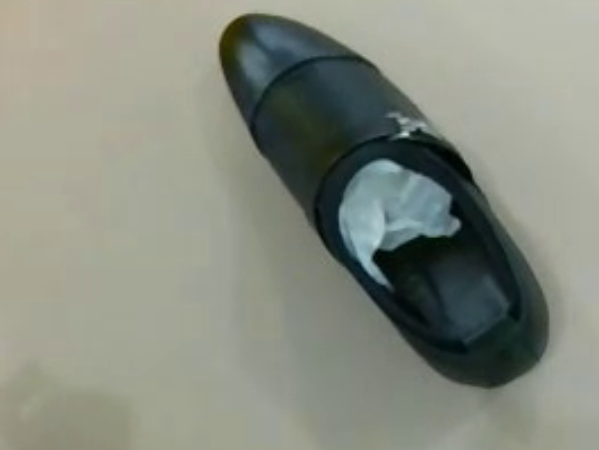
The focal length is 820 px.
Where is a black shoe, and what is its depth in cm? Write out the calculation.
Position in the image: (326, 116)
Opposite edges: (321, 236), (452, 147)
Span in pixels = √((452 - 321)² + (236 - 147)²) = 158 px
Real span ≈ 7.9 cm
Distance from the camera = focal length · real span / span in pixels = 820 · 7.9 / 158 = 41.0 cm
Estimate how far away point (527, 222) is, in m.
0.459
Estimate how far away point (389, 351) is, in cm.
47.2
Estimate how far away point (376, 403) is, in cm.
47.1
